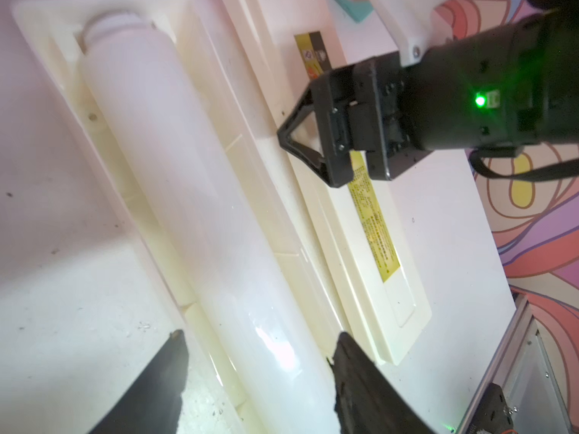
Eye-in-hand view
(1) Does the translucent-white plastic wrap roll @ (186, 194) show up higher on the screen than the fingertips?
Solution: Yes.
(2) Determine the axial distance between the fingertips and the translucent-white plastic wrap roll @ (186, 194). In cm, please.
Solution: Approximately 6.9 centimeters.
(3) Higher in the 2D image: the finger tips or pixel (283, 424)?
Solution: The finger tips.
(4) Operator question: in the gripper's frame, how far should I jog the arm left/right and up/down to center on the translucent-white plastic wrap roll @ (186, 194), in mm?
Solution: 40 millimeters to the left, then 25 millimeters up.
